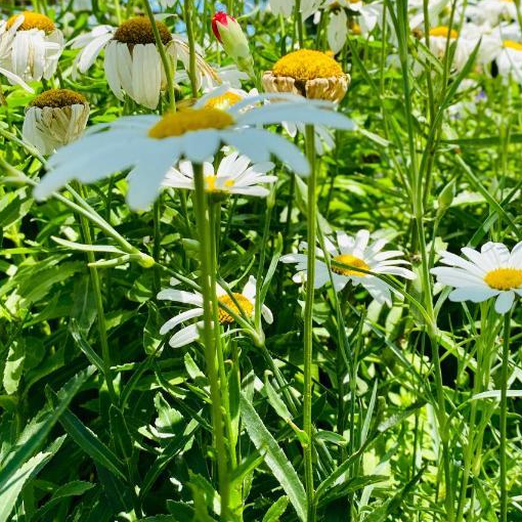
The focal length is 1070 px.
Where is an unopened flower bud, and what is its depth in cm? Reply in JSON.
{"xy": [232, 40], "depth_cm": 43.2}
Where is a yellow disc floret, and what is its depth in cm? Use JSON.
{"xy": [190, 122], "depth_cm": 28.9}
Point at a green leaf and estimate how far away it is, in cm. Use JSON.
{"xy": [274, 458], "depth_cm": 37.1}
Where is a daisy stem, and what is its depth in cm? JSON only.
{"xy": [307, 366], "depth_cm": 35.1}
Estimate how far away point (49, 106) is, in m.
0.421
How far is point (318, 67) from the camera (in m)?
0.374
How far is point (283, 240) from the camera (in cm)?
57.2
